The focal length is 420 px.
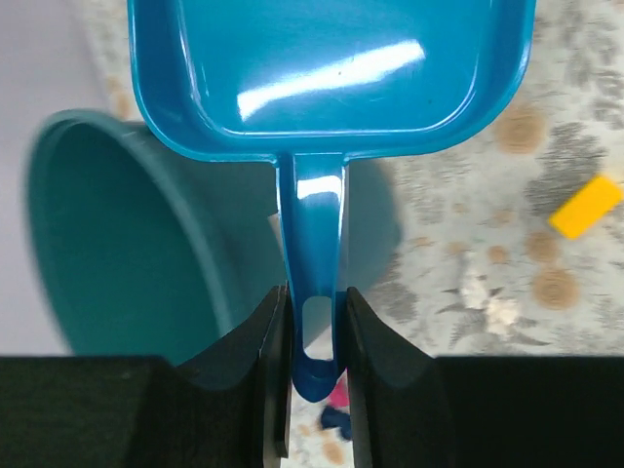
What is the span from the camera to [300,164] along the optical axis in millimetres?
126

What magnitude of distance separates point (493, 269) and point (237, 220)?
0.924 feet

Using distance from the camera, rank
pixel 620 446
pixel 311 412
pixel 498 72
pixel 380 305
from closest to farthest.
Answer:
pixel 620 446 → pixel 498 72 → pixel 380 305 → pixel 311 412

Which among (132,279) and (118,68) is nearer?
(132,279)

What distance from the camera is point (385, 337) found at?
3.66 inches

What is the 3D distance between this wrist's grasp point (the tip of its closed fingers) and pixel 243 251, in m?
0.085

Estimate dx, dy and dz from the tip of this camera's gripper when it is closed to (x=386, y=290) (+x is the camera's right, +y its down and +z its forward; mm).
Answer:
(84, 44, 333)

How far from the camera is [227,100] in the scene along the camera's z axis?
0.460ft

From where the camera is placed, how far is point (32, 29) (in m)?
0.650

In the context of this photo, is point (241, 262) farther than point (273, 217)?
No

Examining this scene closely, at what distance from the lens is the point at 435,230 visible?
1.405ft

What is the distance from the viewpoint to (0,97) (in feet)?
1.969

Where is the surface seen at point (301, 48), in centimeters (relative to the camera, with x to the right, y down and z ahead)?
(-0.3, -5.8, 13.2)

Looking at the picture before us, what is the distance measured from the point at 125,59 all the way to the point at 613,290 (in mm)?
709

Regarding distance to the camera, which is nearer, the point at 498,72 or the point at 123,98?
the point at 498,72

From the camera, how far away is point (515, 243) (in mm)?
384

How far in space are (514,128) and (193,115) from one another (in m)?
0.312

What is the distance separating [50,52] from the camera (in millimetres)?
664

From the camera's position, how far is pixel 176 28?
0.137m

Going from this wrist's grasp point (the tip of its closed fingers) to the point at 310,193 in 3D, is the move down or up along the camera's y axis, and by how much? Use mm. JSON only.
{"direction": "up", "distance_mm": 32}

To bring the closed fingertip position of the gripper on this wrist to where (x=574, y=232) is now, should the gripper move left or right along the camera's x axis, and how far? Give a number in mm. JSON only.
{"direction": "right", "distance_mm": 210}

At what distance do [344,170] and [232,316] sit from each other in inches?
4.48

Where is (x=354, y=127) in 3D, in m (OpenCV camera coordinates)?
(0.014, -0.034, 0.134)

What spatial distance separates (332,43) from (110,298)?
0.336 metres

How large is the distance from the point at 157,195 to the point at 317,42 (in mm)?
305

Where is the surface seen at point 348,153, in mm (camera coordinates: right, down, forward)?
(11, -24, 124)

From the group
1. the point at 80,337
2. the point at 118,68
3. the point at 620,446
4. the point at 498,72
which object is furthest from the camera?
the point at 118,68
